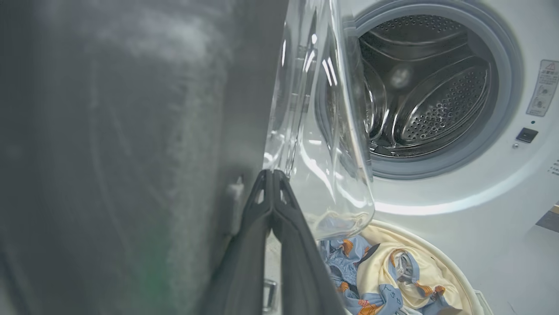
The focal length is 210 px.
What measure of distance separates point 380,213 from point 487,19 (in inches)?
15.58

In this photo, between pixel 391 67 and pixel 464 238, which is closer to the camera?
pixel 464 238

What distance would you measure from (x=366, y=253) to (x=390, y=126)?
475 mm

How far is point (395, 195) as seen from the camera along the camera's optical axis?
0.476 m

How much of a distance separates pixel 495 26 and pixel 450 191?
0.951 feet

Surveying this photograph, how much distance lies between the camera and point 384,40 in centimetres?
64.6

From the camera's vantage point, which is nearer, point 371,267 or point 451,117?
point 371,267

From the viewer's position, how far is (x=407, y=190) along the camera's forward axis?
1.503 ft

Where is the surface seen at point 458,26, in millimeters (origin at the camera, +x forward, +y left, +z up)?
(315, -278, 195)

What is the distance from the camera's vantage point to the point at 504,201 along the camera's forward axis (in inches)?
14.17

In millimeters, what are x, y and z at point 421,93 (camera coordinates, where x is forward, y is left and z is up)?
(666, -449, 185)

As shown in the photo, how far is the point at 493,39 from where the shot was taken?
0.966 feet

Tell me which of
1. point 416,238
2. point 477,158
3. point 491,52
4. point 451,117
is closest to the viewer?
point 491,52

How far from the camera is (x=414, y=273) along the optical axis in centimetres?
38.0

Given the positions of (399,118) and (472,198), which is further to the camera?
(399,118)

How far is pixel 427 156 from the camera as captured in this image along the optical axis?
42.8cm

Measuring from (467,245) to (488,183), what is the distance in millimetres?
143

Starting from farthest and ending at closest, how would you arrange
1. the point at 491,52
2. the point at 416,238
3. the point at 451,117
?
the point at 451,117, the point at 416,238, the point at 491,52

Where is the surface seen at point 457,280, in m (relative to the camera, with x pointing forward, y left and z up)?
(0.395, -0.344, -0.246)

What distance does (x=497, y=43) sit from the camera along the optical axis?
0.963 ft

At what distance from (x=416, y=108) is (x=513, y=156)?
0.381m

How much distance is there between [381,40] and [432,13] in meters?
0.369

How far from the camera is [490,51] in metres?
0.301
